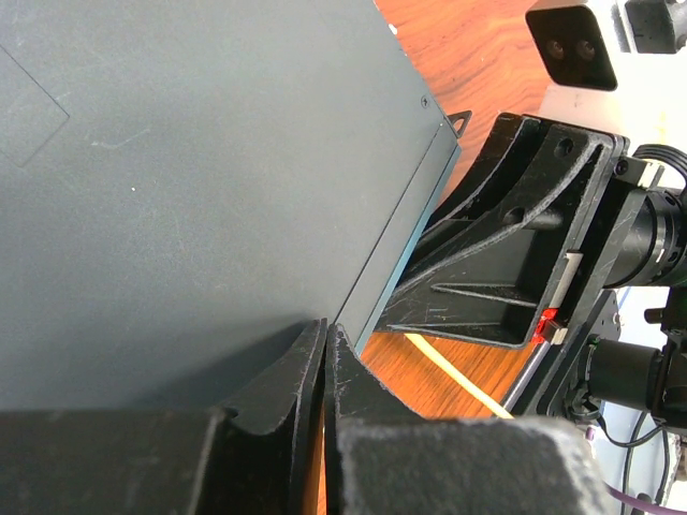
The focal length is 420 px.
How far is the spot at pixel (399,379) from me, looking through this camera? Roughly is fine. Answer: Its depth is about 25 cm.
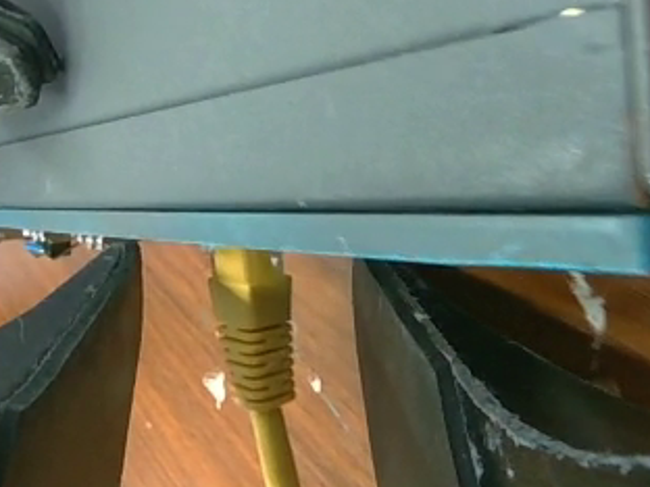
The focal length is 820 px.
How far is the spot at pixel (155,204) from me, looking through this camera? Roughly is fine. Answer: Its depth is about 13 cm.
